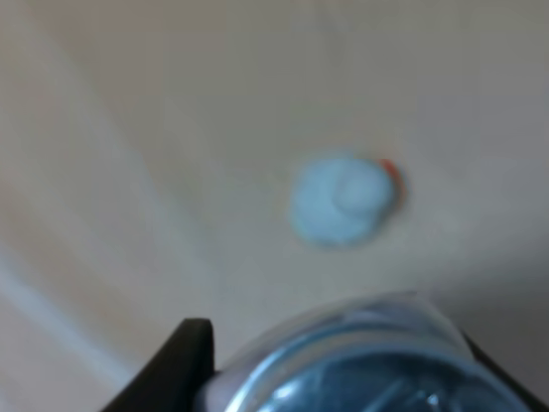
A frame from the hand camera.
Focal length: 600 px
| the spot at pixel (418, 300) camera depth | 321mm |
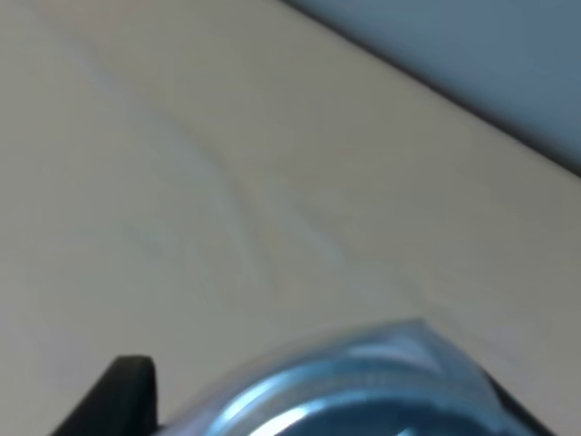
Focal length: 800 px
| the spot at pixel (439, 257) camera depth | 291mm |
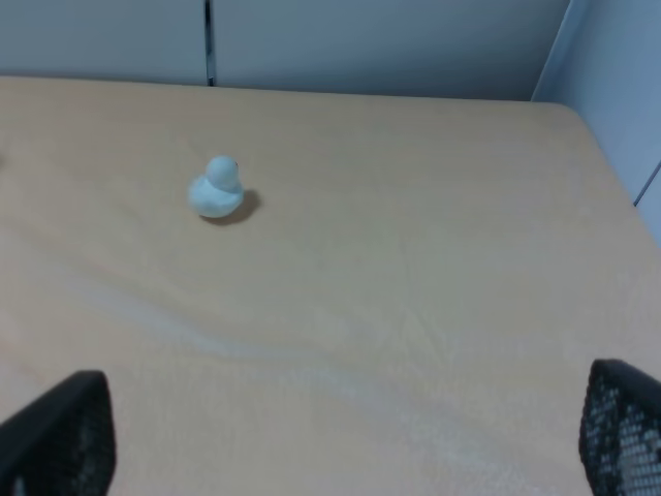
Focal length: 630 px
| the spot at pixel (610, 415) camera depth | 101mm |
